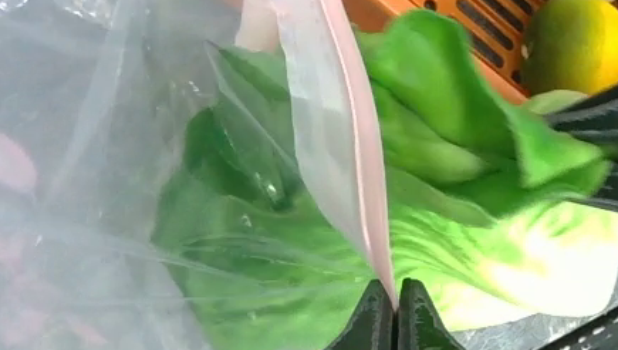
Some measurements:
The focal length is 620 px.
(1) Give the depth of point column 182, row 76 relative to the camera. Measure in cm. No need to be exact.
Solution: ~37 centimeters
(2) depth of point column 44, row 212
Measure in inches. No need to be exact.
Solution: ~14 inches
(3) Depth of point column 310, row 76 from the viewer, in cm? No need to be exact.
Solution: ~15 centimeters
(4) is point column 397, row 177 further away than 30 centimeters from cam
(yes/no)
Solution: no
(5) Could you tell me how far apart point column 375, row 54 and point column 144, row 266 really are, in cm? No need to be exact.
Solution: ~25 centimeters
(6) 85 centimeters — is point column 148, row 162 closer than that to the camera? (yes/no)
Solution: yes
